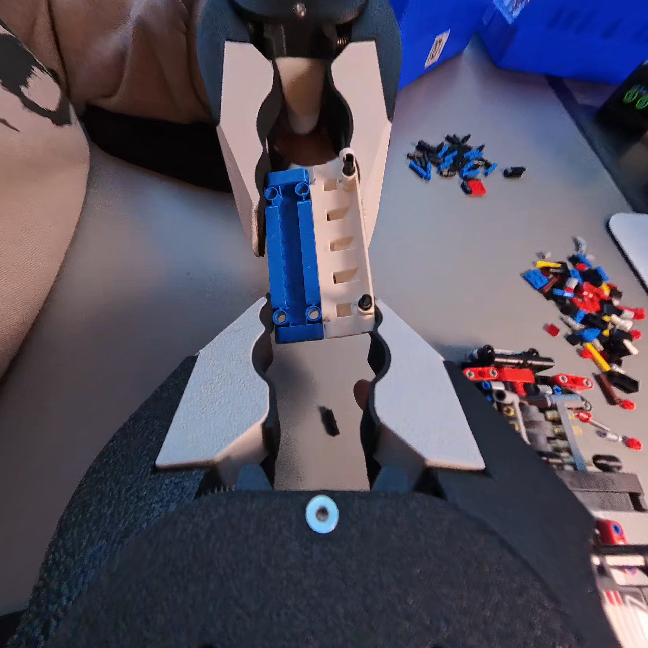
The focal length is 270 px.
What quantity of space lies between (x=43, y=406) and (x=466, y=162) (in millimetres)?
422

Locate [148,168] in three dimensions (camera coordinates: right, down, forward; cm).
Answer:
(-15.8, -14.0, 24.5)

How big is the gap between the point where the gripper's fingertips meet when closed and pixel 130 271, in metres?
0.15

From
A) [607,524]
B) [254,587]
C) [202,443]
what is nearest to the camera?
[254,587]

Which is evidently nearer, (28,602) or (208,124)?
(28,602)

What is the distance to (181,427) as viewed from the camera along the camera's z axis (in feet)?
0.23

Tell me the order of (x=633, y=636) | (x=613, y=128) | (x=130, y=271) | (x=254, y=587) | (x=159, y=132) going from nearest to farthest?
(x=254, y=587) → (x=633, y=636) → (x=130, y=271) → (x=159, y=132) → (x=613, y=128)

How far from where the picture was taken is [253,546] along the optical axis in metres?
0.04

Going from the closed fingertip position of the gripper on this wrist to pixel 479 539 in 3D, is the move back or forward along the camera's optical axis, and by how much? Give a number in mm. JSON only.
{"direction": "back", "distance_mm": 106}

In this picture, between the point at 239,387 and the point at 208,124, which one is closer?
the point at 239,387

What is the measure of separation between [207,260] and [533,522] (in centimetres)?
22.6

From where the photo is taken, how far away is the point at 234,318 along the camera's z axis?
0.20 metres

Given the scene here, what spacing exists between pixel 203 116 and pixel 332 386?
0.857 feet

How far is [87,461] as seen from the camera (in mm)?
149

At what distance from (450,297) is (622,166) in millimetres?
355

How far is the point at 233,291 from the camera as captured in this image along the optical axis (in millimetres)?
204

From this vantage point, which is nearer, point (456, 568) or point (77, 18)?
point (456, 568)

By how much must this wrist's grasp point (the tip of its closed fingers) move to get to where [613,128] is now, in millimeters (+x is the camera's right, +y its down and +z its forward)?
(419, -269, 241)

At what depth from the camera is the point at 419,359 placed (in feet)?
0.30

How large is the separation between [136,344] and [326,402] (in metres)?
0.13

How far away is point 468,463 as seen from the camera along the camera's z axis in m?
0.06

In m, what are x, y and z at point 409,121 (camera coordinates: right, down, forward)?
(0.105, -0.250, 0.335)

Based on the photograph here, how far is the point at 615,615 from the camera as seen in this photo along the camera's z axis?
0.302ft

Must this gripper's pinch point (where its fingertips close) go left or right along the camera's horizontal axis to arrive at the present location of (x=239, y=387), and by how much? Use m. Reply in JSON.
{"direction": "left", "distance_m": 0.025}

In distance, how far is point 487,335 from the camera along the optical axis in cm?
21.5

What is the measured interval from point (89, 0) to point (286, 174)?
0.24m

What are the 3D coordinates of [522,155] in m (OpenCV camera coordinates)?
(0.243, -0.206, 0.333)
